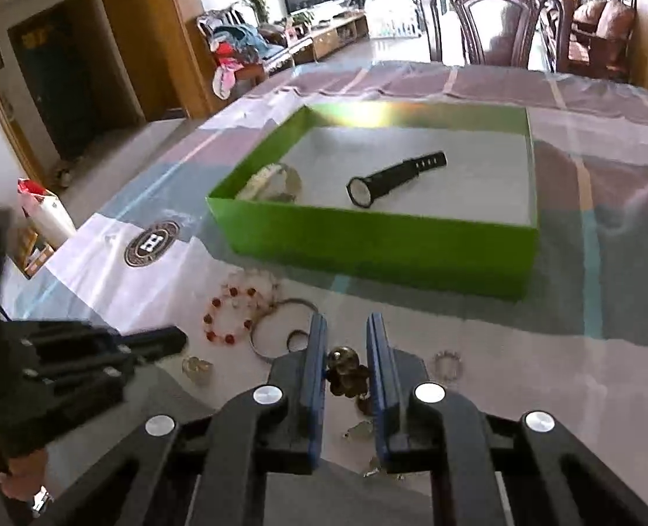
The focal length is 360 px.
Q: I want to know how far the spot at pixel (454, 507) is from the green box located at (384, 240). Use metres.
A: 0.220 m
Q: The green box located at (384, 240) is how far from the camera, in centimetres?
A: 25.8 cm
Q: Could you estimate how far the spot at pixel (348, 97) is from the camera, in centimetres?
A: 61.3 cm
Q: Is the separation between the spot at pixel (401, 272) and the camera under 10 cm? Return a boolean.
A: false
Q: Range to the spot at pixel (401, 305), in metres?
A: 0.275 m
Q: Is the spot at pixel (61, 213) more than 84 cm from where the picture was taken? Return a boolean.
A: true
